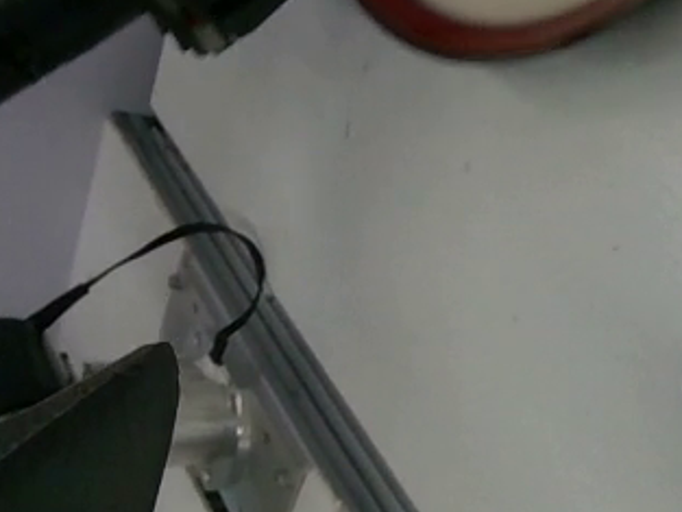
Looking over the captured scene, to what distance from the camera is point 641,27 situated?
279 millimetres

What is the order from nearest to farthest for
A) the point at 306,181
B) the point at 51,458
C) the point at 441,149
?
the point at 51,458, the point at 441,149, the point at 306,181

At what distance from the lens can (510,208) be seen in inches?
13.19

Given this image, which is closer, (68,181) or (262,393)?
(262,393)

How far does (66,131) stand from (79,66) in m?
0.06

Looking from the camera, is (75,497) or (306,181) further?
(306,181)

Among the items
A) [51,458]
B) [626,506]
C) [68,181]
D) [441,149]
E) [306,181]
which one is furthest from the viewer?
[68,181]

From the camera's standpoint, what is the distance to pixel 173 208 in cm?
61.0

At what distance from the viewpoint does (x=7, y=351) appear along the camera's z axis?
18.05 inches

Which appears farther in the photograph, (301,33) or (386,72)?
(301,33)

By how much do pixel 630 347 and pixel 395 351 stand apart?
0.14 metres

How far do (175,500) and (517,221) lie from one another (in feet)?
1.26

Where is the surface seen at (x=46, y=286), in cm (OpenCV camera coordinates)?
(-26.3, 2.7, 80.7)

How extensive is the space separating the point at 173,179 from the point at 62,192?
0.18m

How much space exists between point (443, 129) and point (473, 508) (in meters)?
0.16

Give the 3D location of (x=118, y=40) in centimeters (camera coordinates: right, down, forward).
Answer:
(-17.4, -17.1, 69.3)

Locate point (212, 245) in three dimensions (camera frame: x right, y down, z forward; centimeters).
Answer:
(-8.1, -0.7, 56.2)

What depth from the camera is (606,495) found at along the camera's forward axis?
0.967 ft

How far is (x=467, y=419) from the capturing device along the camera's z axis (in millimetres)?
358

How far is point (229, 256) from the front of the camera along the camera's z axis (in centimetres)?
54.6

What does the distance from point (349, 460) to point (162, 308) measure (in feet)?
0.78

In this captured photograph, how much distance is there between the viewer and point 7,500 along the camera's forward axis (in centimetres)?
9.6

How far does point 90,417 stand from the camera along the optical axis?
0.12 metres
